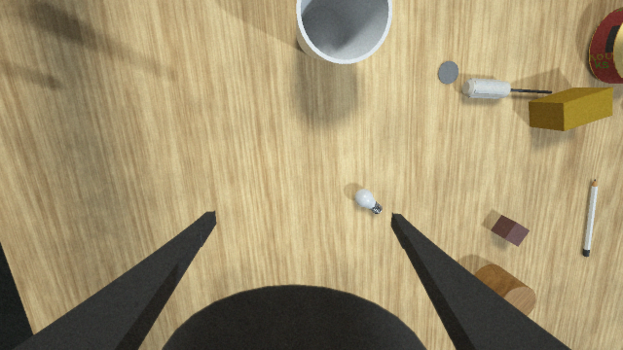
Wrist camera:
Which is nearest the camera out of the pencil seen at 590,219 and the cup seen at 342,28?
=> The cup.
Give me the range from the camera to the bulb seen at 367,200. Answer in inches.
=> 13.6 inches.
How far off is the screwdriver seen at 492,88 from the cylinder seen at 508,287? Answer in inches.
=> 9.3 inches.
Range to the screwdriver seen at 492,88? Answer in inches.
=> 13.4 inches.
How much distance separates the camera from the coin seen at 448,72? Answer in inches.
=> 13.6 inches.
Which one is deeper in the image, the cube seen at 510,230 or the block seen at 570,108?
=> The cube.
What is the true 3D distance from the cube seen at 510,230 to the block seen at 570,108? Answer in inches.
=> 6.0 inches.
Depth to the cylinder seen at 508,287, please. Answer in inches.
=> 15.0 inches.
